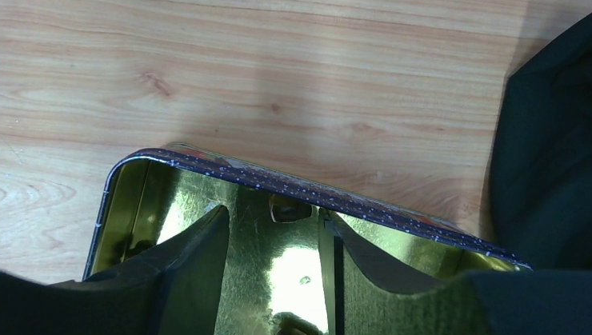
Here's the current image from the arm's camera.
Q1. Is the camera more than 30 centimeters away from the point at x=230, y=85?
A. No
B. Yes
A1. A

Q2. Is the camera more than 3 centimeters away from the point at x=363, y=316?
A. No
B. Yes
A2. B

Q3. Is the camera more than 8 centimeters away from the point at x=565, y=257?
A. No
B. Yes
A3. B

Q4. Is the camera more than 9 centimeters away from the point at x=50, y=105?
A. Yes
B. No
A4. A

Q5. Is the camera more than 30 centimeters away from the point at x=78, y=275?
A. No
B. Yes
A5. A

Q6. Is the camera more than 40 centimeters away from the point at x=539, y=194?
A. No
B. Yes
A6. A

